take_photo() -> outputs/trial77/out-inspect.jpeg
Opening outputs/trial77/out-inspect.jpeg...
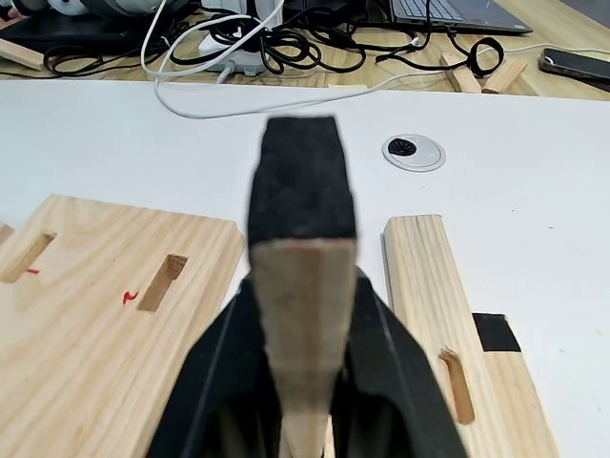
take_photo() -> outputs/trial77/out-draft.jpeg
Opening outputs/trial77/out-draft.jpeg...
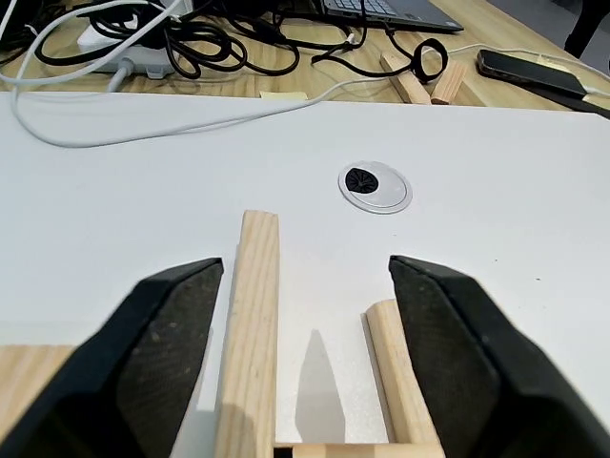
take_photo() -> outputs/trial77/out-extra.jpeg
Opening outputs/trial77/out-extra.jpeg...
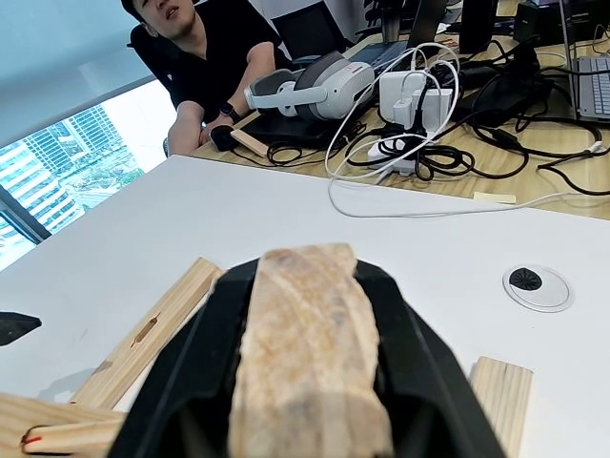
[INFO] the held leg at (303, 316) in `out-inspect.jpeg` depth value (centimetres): 5.0
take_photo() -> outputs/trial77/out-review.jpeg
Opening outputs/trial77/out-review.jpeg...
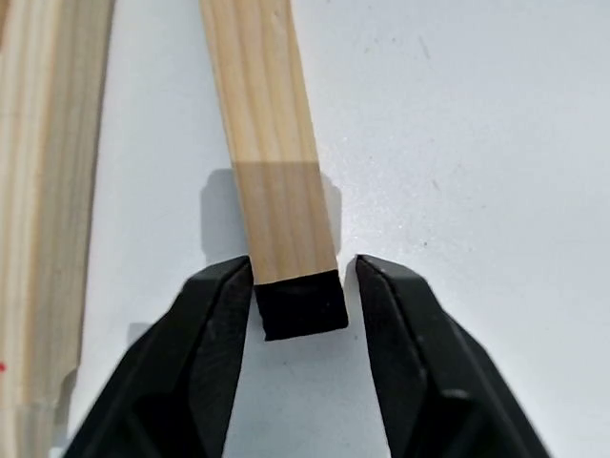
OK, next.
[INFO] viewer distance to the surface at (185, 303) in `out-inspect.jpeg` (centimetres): 15.4
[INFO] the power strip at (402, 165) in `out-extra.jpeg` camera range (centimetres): 41.1
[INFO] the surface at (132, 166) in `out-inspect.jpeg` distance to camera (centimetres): 26.1
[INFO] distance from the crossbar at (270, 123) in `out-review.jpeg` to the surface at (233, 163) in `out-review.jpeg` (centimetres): 1.7
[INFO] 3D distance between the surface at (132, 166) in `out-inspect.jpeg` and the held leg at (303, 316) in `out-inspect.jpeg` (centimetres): 27.4
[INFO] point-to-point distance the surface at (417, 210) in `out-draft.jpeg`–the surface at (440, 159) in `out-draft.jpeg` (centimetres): 7.2
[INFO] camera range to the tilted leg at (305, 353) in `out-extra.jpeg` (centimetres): 6.2
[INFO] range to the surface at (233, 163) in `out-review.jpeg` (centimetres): 9.1
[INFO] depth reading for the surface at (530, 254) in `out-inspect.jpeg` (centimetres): 20.3
